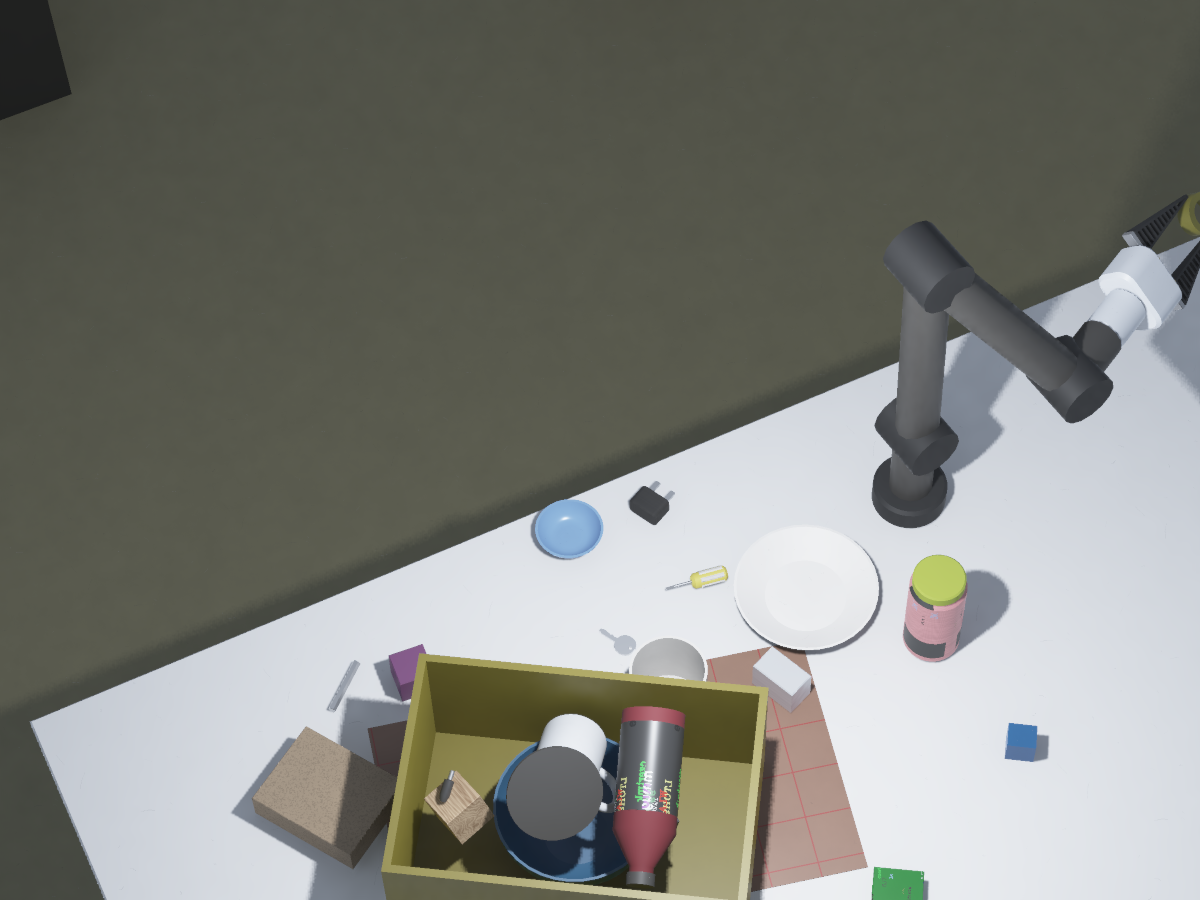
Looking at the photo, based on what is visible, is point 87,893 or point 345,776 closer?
point 345,776

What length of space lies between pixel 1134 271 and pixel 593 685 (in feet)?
2.48

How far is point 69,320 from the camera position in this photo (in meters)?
4.64

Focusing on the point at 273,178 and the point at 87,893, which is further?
the point at 273,178

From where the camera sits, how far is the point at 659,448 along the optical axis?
4.49 meters

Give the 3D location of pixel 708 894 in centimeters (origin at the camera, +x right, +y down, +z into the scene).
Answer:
(11.8, 48.5, 334.9)

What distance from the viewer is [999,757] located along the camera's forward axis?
135.27 inches

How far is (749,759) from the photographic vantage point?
11.236ft

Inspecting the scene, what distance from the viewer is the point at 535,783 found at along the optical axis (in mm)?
3256

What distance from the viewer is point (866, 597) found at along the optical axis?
11.578 ft

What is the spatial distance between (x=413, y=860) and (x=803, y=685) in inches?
18.80

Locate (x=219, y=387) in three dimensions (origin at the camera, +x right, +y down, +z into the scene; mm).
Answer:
(-566, -93, 4565)

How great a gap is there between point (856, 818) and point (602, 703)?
313mm

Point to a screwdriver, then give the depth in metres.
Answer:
(706, 577), 3.547 metres

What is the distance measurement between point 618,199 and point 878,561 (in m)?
1.31

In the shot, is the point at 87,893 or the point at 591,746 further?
the point at 87,893

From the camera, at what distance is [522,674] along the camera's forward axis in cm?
332.1

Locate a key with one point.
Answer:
(621, 643)

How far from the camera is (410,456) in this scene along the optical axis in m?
4.49
